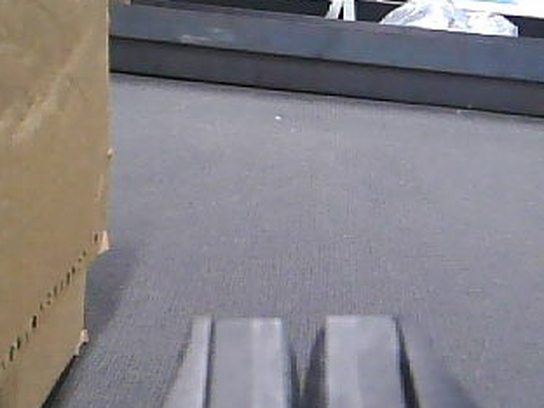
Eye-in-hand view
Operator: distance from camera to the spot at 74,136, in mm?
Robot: Approx. 367mm
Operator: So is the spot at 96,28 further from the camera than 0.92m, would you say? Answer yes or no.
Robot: No
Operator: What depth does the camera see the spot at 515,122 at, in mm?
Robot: Approx. 915mm
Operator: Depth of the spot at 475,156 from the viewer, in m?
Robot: Approx. 0.804m
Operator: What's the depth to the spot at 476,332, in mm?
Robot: Approx. 500mm
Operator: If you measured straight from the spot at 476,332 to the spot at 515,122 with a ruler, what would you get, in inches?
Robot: Approx. 18.4in
